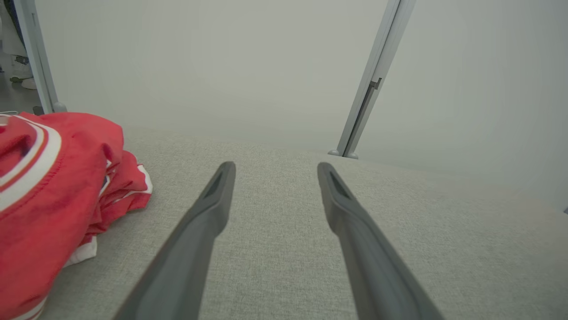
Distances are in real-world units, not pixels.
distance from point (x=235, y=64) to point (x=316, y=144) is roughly 36.3 cm
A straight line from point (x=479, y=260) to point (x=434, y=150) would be 58.6 cm long.
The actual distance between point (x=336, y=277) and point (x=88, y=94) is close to 90.0 cm.
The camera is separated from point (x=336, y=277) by 21.3 cm.
